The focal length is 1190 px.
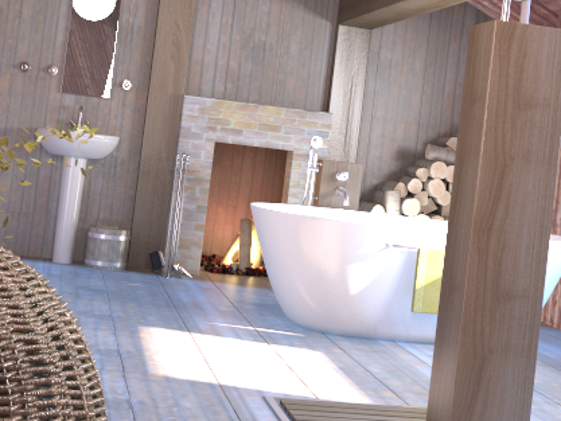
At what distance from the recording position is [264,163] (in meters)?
10.3

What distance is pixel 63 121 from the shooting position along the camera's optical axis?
8.80 meters

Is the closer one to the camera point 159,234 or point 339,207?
point 339,207

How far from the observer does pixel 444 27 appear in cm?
925

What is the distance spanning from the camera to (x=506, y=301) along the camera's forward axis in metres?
3.71

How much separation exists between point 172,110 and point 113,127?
453 millimetres

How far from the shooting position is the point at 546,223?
3715 mm

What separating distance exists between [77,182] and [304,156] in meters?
1.67

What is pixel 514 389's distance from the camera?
3.74 meters

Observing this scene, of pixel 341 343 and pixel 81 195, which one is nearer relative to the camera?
pixel 341 343

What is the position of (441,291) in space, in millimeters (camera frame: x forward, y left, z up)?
(3921, -528, -262)

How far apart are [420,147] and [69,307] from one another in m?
3.61

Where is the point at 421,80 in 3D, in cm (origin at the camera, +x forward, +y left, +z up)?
(925, -110, 102)

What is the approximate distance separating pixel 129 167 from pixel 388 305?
300cm

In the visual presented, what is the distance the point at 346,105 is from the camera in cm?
907

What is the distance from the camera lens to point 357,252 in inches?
255

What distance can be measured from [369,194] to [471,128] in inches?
215

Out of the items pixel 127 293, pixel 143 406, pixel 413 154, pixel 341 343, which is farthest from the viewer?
pixel 413 154

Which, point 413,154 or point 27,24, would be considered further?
point 413,154

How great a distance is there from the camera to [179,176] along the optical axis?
28.2 ft

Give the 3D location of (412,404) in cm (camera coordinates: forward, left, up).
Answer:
(507, -55, -81)

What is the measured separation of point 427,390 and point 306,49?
4.22 meters

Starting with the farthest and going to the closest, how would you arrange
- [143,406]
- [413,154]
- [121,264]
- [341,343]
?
[413,154], [121,264], [341,343], [143,406]
